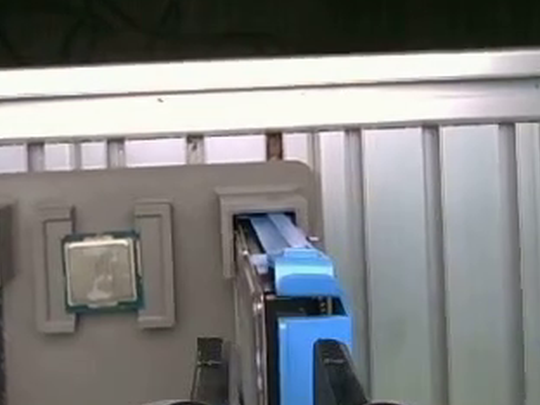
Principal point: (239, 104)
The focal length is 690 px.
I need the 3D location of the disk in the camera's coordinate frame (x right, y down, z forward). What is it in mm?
(14, 47, 186)
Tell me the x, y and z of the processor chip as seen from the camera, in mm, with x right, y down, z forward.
(-64, 80, 323)
